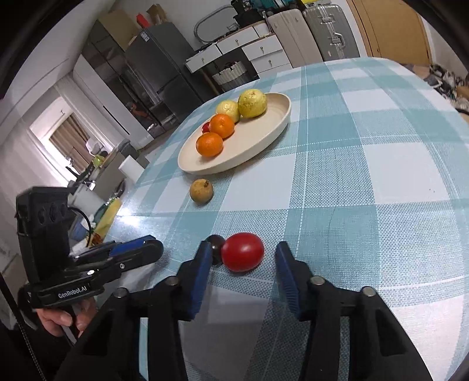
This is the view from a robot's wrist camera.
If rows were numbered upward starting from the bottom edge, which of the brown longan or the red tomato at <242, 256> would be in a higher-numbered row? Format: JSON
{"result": "the brown longan"}
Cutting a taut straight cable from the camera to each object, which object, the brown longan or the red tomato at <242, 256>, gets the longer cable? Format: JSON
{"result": "the brown longan"}
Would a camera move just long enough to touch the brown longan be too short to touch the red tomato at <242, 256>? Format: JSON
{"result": "no"}
